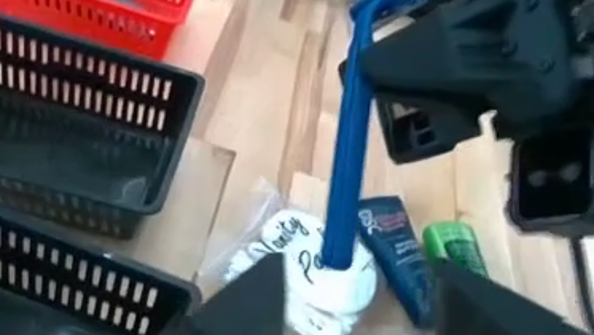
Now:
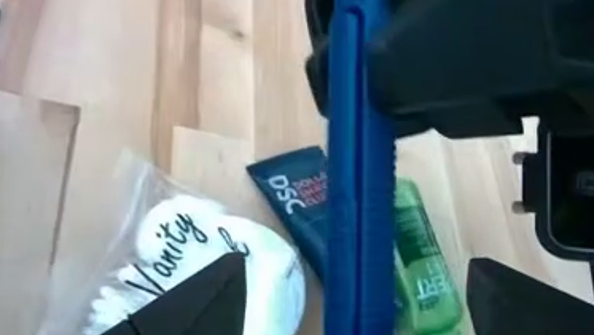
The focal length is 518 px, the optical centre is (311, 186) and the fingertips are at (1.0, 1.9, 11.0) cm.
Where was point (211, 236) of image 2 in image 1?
[311, 232]
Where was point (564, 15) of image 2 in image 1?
[468, 51]
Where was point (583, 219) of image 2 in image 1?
[536, 199]
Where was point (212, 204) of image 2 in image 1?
[314, 217]
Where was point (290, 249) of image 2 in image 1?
[367, 254]
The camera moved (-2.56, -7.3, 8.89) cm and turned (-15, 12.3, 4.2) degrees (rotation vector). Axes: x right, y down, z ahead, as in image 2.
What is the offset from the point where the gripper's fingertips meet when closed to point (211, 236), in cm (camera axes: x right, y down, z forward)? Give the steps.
In image 1: (311, 232)
Lens distortion: small
Corrected for the turn = (311, 232) rotated by (15, -12.3, -4.2) degrees = (195, 99)
Disparity in y = 99 - 236 = -137 px
Pixels from centre = 99 - 186 = -87 px
Depth = (focal length × move down - pixels from centre × move ahead) / disparity = (518 × (-7.3) - (-87) × 8.89) / (-137) = (-3781.4 - (-773.43)) / (-137) = -3007.97 / (-137) = 22.0 cm
Right of the camera = (x - centre x) × depth / focal length = (211 - 311) × 22.0 / 518 = -4.2 cm
Down from the camera = (y - centre y) × depth / focal length = (236 - 186) × 22.0 / 518 = 2.1 cm
From the fingertips = (right, down, depth) - fingertips = (-4.2, 2.1, 22.0) - (1.0, 1.9, 11.0) = (-5.2, 0.2, 11.0) cm
Between the fingers? no
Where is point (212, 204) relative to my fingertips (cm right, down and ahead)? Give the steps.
In image 1: (314, 217)
Lens distortion: small
Corrected for the turn = (314, 217) rotated by (15, -12.3, -4.2) degrees = (197, 83)
Disparity in y = 83 - 204 = -121 px
Pixels from centre = 83 - 186 = -103 px
Depth = (focal length × move down - pixels from centre × move ahead) / disparity = (518 × (-7.3) - (-103) × 8.89) / (-121) = (-3781.4 - (-915.67)) / (-121) = -2865.73 / (-121) = 23.7 cm
Right of the camera = (x - centre x) × depth / focal length = (212 - 311) × 23.7 / 518 = -4.5 cm
Down from the camera = (y - centre y) × depth / focal length = (204 - 186) × 23.7 / 518 = 0.8 cm
From the fingertips = (right, down, depth) - fingertips = (-4.5, 0.8, 23.7) - (1.0, 1.9, 11.0) = (-5.5, -1.1, 12.7) cm
Between the fingers? no
